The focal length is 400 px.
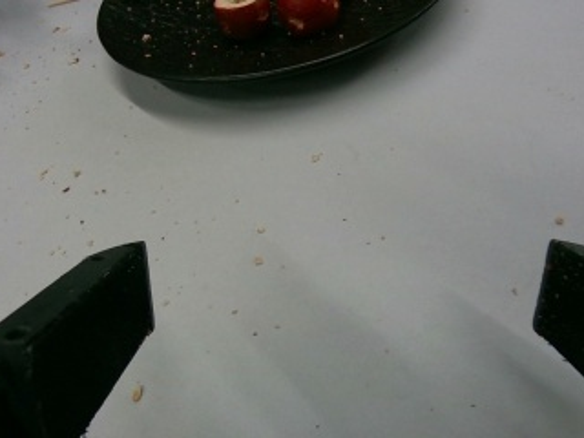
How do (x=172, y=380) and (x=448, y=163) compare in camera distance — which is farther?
(x=448, y=163)

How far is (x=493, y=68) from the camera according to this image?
0.175 meters

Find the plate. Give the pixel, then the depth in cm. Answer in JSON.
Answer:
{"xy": [194, 46], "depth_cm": 20.7}

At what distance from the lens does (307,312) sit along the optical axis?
0.127 metres

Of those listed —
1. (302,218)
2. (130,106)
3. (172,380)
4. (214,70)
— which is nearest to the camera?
(172,380)

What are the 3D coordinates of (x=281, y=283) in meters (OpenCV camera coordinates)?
(-0.003, 0.022, 0.135)

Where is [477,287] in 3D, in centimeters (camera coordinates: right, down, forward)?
(5.7, 2.1, 12.0)

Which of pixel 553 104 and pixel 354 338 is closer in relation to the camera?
pixel 354 338

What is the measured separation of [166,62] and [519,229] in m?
0.169

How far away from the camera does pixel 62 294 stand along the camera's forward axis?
0.221 feet

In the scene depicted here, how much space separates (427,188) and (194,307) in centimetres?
9.3

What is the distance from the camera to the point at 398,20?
17.2 cm

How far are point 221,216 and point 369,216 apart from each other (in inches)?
2.25

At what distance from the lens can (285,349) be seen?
0.121 meters

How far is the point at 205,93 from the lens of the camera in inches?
8.08

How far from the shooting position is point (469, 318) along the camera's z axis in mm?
115

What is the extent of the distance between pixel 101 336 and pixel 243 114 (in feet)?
0.457

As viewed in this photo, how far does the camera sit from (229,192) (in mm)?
163
